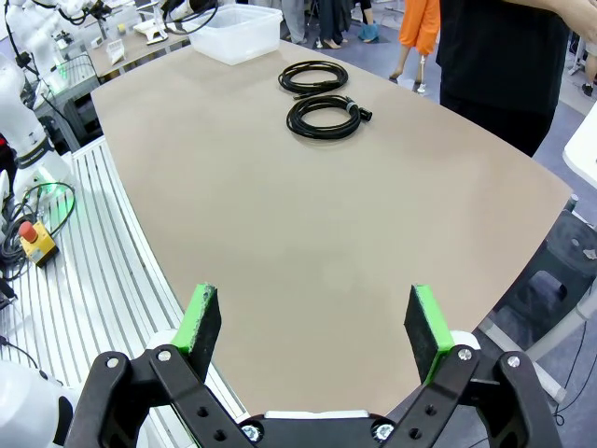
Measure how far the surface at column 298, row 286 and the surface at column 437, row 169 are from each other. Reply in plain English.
The surface at column 298, row 286 and the surface at column 437, row 169 are 29.0 centimeters apart.
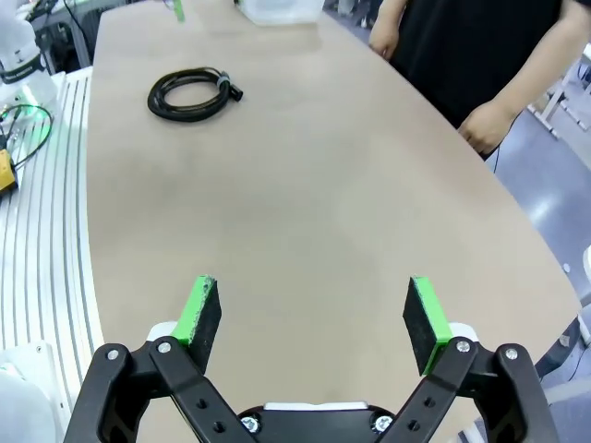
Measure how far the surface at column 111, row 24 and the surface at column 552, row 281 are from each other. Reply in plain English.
The surface at column 111, row 24 and the surface at column 552, row 281 are 111.5 centimeters apart.
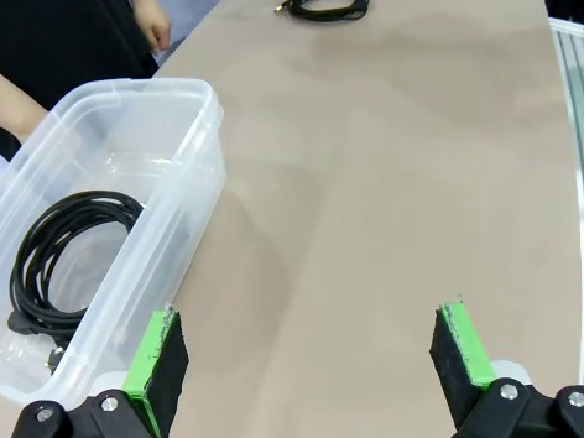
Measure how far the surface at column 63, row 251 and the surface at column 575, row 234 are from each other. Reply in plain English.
The surface at column 63, row 251 and the surface at column 575, row 234 are 54.5 centimeters apart.
